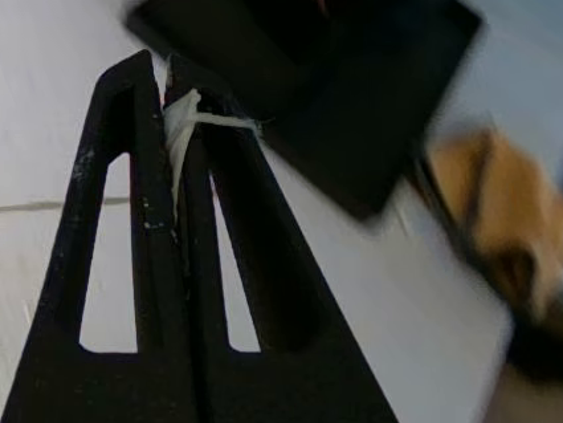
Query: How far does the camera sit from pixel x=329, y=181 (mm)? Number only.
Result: 642
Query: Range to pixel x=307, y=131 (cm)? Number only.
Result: 67.2
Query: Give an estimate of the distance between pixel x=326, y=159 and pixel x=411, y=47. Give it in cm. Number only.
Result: 19.0
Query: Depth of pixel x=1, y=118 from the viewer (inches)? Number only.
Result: 20.2
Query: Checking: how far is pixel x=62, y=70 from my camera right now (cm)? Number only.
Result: 56.2
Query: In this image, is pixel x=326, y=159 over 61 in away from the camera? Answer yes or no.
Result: No.
